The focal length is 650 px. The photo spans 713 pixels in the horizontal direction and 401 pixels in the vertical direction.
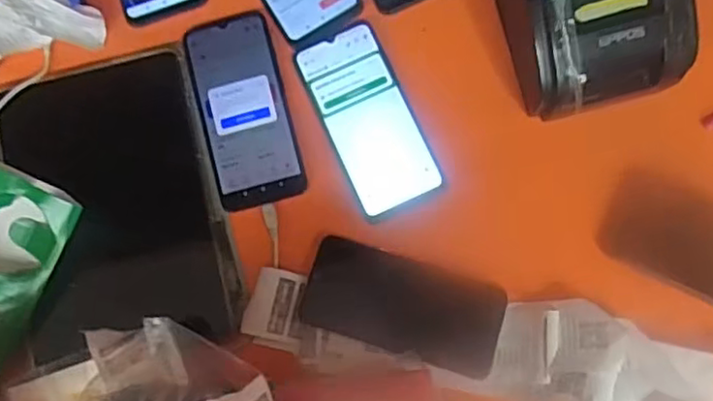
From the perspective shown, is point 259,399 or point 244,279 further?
point 244,279

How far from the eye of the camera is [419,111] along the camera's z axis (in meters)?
0.549

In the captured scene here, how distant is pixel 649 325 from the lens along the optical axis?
537 millimetres

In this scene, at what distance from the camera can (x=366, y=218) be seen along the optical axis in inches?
21.42

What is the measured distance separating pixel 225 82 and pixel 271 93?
4.1 centimetres

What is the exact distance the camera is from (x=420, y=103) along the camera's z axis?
55.0cm

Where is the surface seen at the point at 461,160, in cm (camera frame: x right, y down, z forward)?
(8.7, -3.3, 54.0)

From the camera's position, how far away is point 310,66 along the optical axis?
560mm

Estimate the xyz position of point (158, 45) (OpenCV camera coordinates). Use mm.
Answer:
(-173, -136, 571)

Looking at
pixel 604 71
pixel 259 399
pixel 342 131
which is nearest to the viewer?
pixel 259 399

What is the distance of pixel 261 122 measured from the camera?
55.6cm

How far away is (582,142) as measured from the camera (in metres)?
0.531

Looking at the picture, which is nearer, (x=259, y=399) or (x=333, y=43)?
(x=259, y=399)

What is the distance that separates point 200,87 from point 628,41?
1.129 feet

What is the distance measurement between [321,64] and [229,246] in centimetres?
17.3

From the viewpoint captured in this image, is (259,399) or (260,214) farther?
(260,214)

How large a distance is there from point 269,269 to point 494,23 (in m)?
0.283

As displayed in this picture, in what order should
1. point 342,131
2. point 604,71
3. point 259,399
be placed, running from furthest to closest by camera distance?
point 342,131
point 604,71
point 259,399

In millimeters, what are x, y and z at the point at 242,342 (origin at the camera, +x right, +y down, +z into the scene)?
(-93, 116, 534)

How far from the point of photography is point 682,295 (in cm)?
52.7

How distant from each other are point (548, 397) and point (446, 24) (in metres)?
0.314

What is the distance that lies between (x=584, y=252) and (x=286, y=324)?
9.88 inches

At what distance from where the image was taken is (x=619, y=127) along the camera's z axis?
53.1 cm
